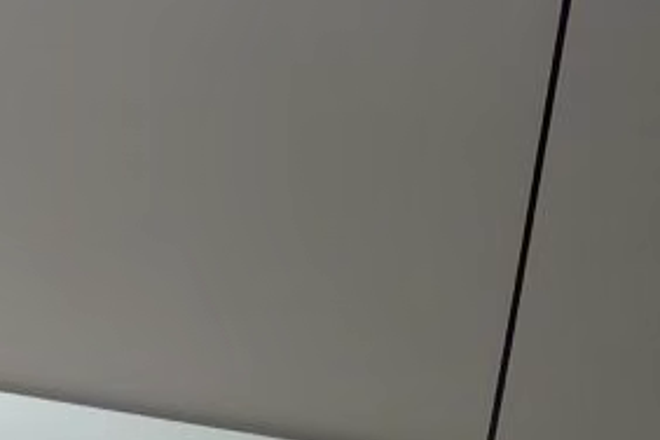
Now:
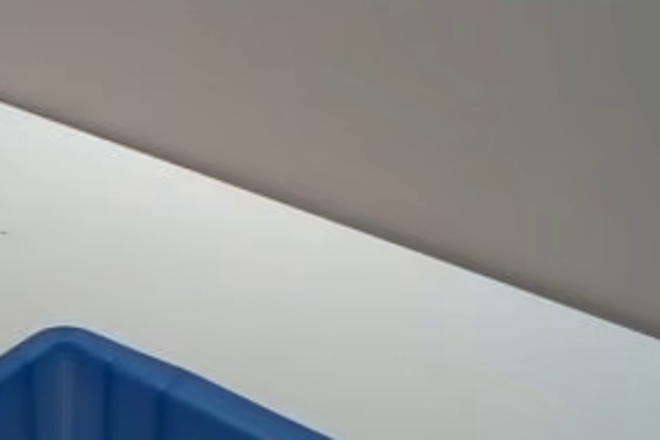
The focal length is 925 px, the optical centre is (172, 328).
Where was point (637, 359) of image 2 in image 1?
out of view
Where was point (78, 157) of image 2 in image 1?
out of view
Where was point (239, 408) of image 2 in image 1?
out of view
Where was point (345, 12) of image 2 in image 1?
out of view
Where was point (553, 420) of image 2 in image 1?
out of view
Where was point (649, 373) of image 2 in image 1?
out of view
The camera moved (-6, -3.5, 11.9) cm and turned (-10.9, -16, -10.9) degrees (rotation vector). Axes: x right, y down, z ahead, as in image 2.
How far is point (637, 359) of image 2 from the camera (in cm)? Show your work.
Same point in image 1: out of view, so can't triangulate
Depth ≈ 45.0 cm
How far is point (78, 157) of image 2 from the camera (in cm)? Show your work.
Same point in image 1: out of view, so can't triangulate
Depth ≈ 59.6 cm
